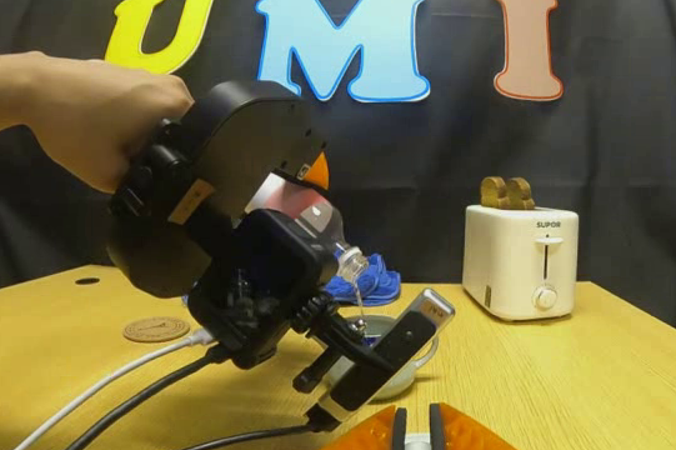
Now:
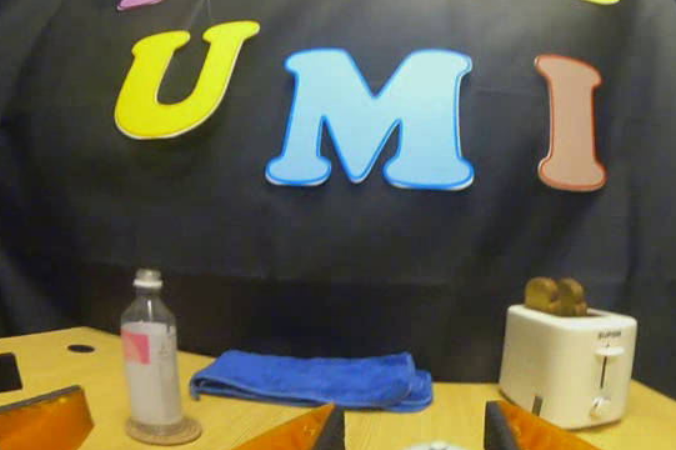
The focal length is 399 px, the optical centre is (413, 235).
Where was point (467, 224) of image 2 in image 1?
[428, 133]
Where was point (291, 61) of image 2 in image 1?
[261, 5]
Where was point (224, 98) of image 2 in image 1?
[201, 42]
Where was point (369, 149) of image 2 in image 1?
[334, 72]
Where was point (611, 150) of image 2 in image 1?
[568, 66]
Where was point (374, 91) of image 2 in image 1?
[337, 23]
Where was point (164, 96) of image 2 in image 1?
[147, 47]
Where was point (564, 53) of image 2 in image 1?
out of view
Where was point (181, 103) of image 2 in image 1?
[163, 51]
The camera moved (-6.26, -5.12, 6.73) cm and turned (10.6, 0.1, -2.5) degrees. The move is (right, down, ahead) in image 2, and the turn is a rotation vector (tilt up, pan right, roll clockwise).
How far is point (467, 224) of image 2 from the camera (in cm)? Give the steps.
Same point in image 1: (428, 133)
Lens distortion: too large to triangulate
Depth by eye ~ 67.4 cm
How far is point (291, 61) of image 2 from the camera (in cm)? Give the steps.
Same point in image 1: (261, 5)
Lens distortion: too large to triangulate
Depth by eye ~ 68.1 cm
